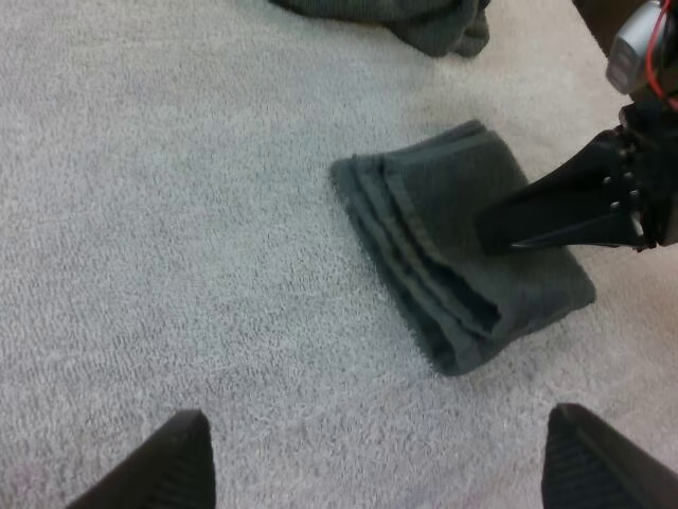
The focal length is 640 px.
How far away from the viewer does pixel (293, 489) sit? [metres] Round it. about 0.31 m
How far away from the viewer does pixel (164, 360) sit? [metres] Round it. about 0.30 m
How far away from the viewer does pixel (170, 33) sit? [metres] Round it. about 0.38 m
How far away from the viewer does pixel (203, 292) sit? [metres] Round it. about 0.33 m
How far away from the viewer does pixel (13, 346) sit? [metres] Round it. about 0.28 m
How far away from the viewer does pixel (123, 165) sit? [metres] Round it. about 0.33 m
